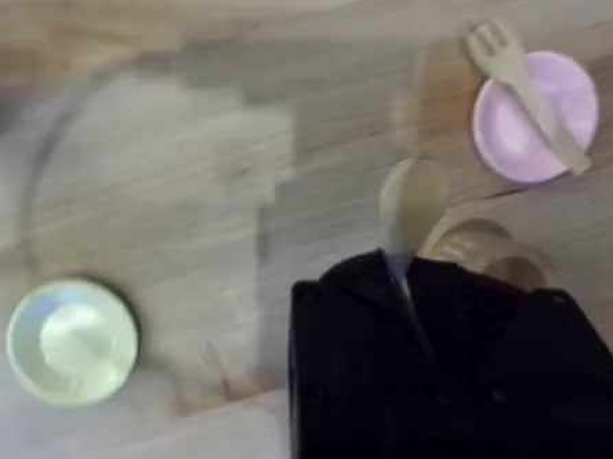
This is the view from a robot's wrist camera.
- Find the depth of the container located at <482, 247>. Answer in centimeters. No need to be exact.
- 29 cm.
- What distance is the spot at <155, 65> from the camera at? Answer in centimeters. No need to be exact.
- 30 cm.
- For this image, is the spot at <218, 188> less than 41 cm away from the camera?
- Yes.
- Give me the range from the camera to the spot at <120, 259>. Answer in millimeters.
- 317 mm.
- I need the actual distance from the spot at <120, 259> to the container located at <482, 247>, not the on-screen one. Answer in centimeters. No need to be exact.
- 22 cm.
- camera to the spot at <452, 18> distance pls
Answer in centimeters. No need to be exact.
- 32 cm.
